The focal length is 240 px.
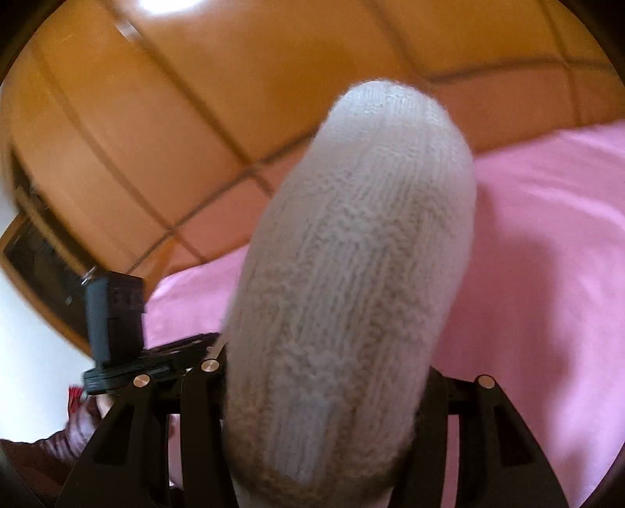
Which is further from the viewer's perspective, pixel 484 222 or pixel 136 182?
pixel 136 182

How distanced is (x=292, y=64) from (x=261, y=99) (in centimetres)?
8.6

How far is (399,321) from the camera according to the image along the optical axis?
0.237 feet

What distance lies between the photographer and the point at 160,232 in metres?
0.661

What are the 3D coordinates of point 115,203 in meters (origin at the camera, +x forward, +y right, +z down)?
(0.591, -0.657, -0.195)

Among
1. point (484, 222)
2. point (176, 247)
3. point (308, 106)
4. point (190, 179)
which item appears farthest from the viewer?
point (176, 247)

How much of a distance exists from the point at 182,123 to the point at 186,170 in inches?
4.91

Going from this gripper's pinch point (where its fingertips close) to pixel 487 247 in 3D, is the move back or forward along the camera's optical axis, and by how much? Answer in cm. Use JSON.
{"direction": "forward", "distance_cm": 10.6}

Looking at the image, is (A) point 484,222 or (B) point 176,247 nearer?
(A) point 484,222

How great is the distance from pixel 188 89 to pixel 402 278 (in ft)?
1.605

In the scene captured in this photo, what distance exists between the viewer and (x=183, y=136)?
40.8 centimetres

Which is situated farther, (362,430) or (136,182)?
(136,182)

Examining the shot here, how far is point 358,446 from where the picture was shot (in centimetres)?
6.3

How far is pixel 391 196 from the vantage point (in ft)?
0.282

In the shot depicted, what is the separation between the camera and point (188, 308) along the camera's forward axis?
23.47 inches

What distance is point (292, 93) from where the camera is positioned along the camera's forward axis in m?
0.323

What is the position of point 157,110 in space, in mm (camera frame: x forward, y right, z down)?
(355, -326, -320)

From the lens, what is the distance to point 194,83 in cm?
31.4

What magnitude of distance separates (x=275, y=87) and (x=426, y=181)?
14.06 inches

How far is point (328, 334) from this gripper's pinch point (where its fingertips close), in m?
0.056

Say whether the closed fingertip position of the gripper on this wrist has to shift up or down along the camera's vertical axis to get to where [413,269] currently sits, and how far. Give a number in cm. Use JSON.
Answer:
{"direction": "up", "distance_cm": 3.4}

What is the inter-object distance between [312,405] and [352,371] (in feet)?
0.057

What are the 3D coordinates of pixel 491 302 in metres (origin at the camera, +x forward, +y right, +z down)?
(0.197, 0.188, 0.043)

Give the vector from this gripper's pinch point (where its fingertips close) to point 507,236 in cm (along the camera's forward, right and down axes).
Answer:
(9.3, 24.0, -6.8)

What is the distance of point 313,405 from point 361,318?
0.108 ft

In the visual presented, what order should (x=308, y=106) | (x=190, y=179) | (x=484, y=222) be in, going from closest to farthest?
(x=484, y=222) < (x=308, y=106) < (x=190, y=179)

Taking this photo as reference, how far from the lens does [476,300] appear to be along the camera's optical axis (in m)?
0.212
